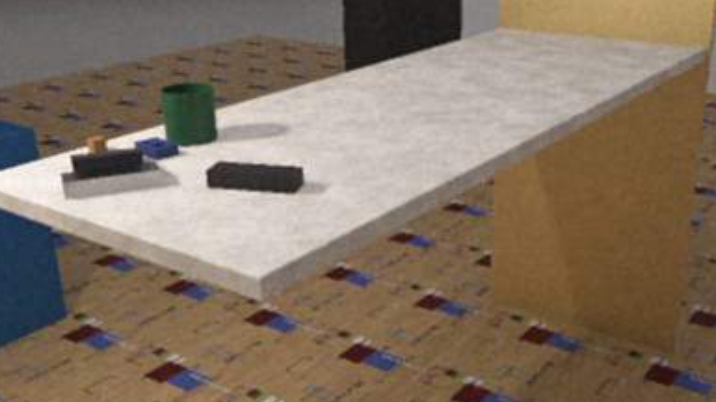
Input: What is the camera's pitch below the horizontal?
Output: around 21°
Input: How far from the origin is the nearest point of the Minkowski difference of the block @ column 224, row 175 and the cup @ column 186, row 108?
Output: around 172 millimeters
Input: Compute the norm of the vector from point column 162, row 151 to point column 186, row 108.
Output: around 85 millimeters
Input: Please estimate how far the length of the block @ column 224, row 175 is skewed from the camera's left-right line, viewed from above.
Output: around 16°
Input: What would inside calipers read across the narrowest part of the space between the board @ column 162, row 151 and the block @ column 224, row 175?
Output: around 138 millimeters
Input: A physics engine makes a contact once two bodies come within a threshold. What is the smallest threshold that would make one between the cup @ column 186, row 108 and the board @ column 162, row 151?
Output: around 20 millimeters
